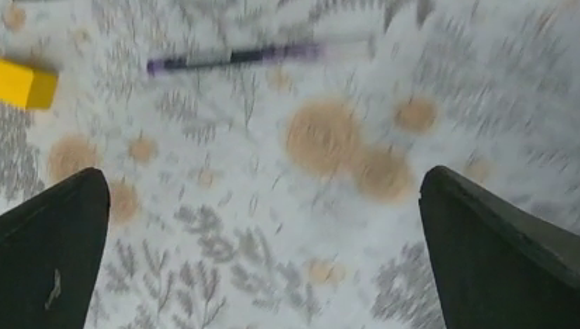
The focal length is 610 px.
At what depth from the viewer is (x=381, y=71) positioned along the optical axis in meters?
0.348

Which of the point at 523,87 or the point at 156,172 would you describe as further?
the point at 156,172

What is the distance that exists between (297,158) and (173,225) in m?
0.092

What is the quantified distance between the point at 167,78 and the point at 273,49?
0.237ft

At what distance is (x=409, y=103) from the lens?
0.344 m

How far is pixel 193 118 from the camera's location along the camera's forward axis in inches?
14.99

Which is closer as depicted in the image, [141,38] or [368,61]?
[368,61]

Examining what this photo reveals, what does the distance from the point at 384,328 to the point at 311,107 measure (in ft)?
0.431

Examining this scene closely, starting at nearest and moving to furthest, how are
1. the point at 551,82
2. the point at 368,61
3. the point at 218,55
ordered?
the point at 551,82, the point at 368,61, the point at 218,55

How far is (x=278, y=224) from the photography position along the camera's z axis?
0.368m

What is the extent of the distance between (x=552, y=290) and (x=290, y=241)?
0.286 metres

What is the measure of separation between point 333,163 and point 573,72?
138 mm

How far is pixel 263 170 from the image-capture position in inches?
14.53

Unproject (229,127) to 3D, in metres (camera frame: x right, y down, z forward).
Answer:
(-0.037, -0.023, 0.374)

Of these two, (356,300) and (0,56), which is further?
(0,56)

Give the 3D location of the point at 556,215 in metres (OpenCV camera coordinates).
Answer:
(0.139, 0.026, 0.326)

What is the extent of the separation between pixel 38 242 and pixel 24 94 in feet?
1.031

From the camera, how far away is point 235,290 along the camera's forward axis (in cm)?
37.7

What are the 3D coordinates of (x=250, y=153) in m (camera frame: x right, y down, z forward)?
(-0.024, -0.007, 0.371)

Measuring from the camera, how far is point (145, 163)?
1.283 ft

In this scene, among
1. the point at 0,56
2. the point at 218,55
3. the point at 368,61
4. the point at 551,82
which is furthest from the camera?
the point at 0,56

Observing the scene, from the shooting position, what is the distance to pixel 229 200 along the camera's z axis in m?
0.376

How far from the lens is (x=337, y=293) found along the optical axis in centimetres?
36.0
